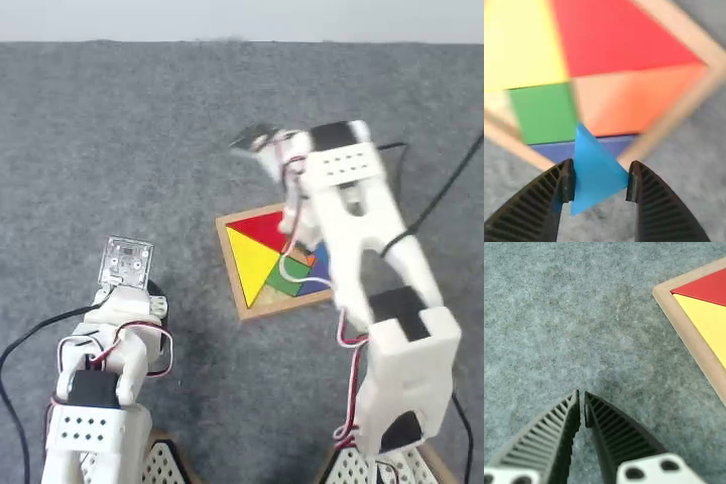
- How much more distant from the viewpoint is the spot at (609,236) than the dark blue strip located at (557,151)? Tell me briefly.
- Looks like 1.9 in.
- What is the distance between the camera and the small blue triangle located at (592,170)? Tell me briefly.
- Depth: 5.0 in.
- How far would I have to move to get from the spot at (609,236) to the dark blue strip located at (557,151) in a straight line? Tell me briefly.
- It's about 3.7 in.
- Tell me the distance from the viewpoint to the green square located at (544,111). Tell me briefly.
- 6.1 in, roughly.
